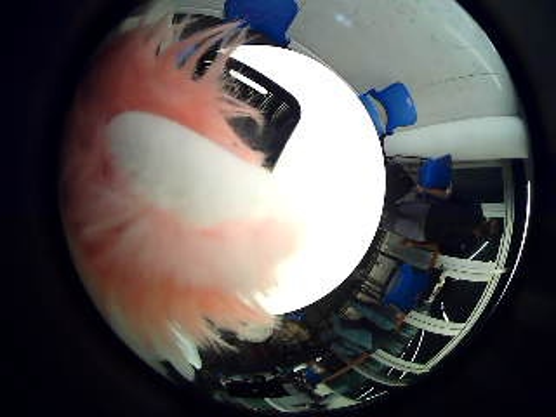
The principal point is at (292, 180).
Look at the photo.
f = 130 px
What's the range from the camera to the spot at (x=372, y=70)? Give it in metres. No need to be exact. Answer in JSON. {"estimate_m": 0.84}
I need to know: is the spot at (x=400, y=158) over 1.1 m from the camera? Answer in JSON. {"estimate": true}
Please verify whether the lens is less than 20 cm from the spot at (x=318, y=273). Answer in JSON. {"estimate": false}
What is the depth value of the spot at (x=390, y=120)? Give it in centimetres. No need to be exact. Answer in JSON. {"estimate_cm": 106}
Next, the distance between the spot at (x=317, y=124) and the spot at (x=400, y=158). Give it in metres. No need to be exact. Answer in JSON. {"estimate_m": 2.03}
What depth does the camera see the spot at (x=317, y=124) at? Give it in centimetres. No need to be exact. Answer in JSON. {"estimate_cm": 45}
